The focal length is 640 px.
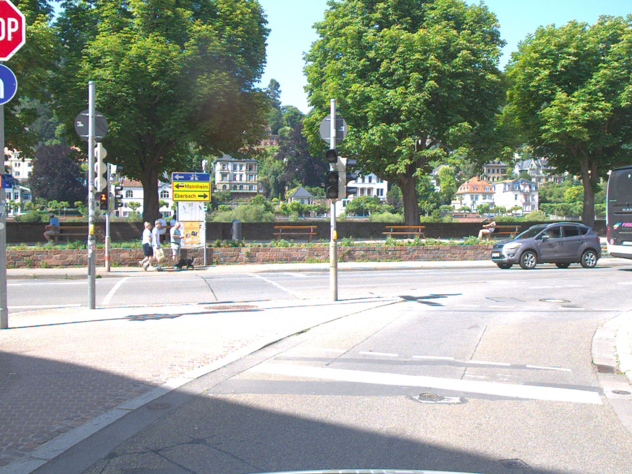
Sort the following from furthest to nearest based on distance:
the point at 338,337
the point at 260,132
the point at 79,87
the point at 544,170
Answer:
the point at 544,170 → the point at 260,132 → the point at 79,87 → the point at 338,337

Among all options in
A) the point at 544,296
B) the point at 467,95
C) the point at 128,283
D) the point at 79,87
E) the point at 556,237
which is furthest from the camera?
the point at 467,95

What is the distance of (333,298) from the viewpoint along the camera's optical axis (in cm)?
1348

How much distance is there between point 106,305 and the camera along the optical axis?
1356 centimetres

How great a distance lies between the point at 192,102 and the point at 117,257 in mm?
6972

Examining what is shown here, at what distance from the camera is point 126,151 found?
28.7 metres

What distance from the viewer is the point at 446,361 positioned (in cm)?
778

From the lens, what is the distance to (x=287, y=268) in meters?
24.0

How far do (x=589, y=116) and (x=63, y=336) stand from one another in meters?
32.8

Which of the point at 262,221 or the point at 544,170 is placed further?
the point at 544,170

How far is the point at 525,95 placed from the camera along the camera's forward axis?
120 feet

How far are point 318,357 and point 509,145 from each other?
95.9ft

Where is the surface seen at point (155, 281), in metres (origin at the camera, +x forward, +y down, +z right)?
(19.76, 1.28, -4.91)

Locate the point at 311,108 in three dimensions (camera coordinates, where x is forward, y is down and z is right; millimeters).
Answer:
(38982, -7494, -304)

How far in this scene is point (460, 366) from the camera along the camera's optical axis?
7622 millimetres

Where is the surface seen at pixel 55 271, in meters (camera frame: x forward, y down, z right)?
(22.99, 1.19, -9.25)

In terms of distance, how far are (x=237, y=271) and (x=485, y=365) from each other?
1700 cm

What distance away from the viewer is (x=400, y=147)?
33935mm

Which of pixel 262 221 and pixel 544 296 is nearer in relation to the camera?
pixel 544 296

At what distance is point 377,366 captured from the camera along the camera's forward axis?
7.50m

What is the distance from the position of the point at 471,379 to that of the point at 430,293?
8622 millimetres

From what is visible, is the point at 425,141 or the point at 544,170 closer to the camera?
the point at 425,141

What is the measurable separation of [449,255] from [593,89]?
14581 mm
